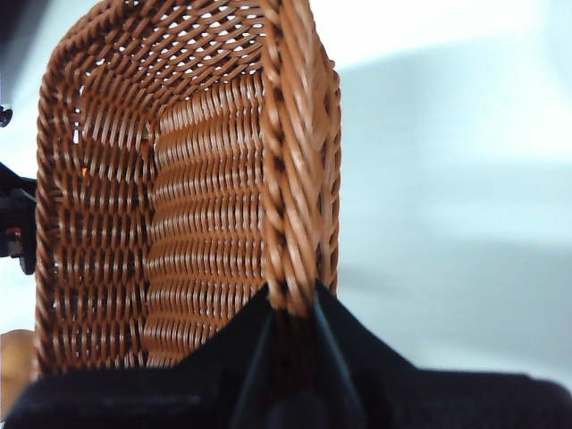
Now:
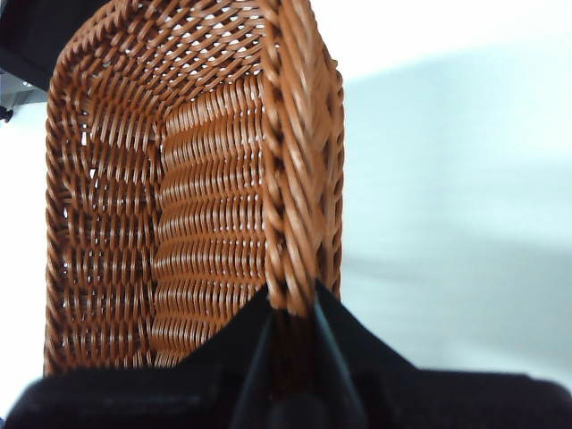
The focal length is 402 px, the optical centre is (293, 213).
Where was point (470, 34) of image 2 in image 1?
[340, 50]
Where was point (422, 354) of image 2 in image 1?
hidden
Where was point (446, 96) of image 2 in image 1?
hidden
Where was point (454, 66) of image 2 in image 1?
hidden
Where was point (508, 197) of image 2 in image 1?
[364, 195]
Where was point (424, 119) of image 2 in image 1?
hidden
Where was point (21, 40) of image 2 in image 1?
out of view
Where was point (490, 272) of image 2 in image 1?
[349, 261]
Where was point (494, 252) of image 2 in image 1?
[353, 243]
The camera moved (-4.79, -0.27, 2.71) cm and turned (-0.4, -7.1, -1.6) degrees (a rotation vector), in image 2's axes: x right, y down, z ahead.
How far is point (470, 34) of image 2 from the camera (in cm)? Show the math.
Same point in image 1: (340, 50)
Lens distortion: small
Without the rotation = (340, 50) rotated by (0.4, 7.1, 1.6) degrees = (396, 45)
Parallax in x = 396 − 470 = -74 px
Pixels from centre = 396 − 293 = 103 px
Depth = (focal length × move right − pixels from centre × move ahead) ÷ parallax = (402 × (-4.79) − 103 × 2.71) ÷ (-74) = (-1925.58 − 279.13) ÷ (-74) = -2204.71 ÷ (-74) = 29.8 cm
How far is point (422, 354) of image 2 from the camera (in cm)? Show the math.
Same point in image 1: hidden, so can't triangulate
Depth ≈ 25.6 cm
